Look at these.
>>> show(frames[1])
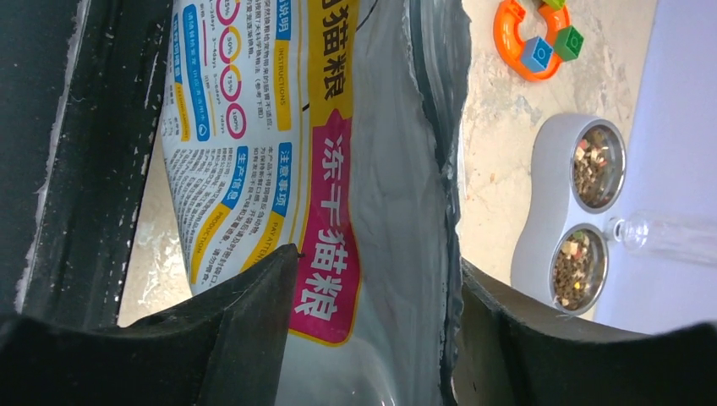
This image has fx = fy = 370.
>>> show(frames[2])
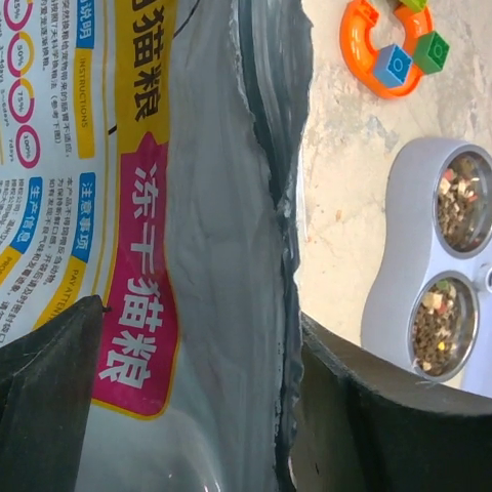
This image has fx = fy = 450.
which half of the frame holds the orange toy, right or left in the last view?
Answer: right
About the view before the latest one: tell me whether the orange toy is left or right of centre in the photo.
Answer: right
